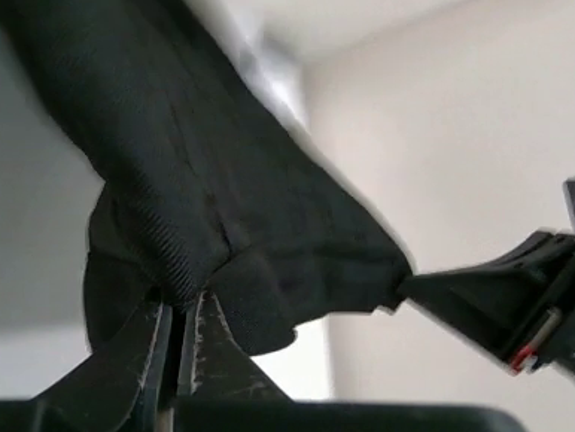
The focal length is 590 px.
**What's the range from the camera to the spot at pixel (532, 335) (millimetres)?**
424 mm

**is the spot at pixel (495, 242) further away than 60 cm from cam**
yes

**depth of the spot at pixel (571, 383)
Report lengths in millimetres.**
786 mm

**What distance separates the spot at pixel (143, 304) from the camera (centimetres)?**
12.7 cm

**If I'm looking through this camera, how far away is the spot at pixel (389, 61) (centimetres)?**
93.9 cm

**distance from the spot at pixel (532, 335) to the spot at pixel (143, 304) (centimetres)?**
36.4 cm

